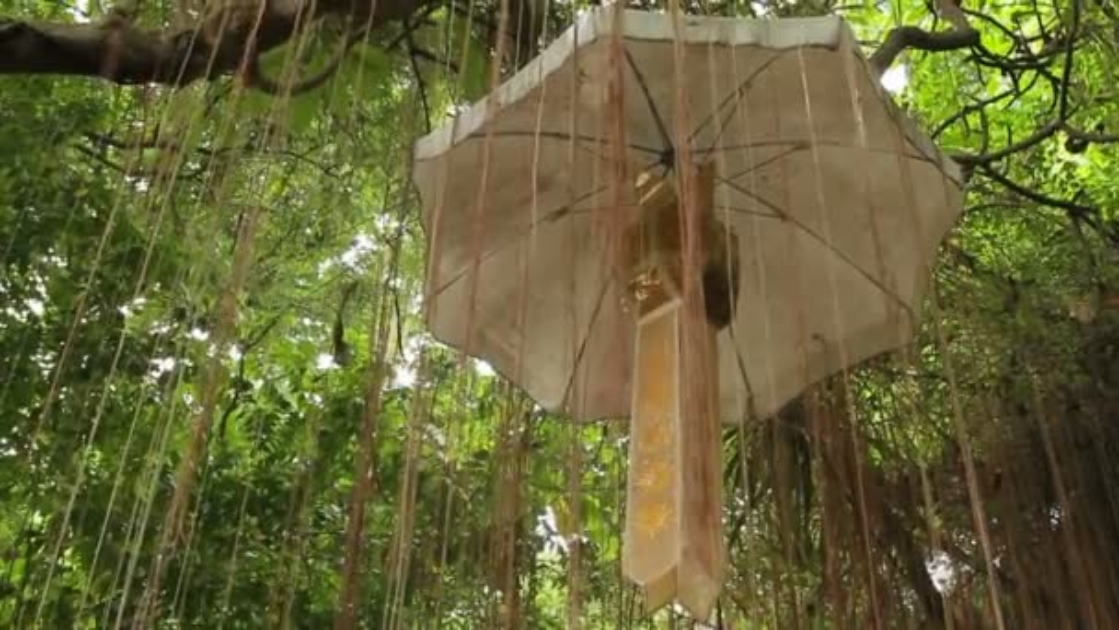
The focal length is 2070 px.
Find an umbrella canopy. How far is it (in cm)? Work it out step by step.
Position in the image: (772, 190)
Edges: (426, 227), (959, 179)
Span in the image = √((959 - 426)² + (227 - 179)²) = 535 px
True span ≈ 100.0 cm
Depth = focal length × true span / span in the image = 2070 × 100.0 / 535 = 386.9 cm
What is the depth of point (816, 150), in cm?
379.8
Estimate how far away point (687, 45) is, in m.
3.524
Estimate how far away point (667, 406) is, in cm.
343.2
